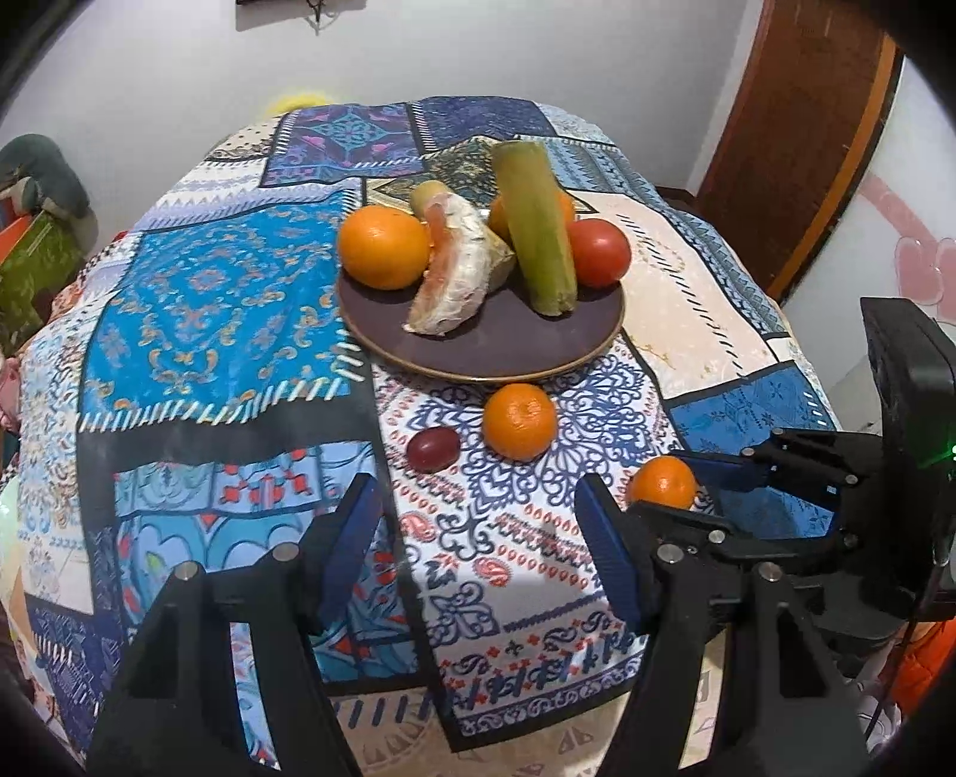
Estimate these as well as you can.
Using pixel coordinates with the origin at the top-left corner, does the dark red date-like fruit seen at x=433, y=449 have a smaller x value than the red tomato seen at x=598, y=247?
Yes
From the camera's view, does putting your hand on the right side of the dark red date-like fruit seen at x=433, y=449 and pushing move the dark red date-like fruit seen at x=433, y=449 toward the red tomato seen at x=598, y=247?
No
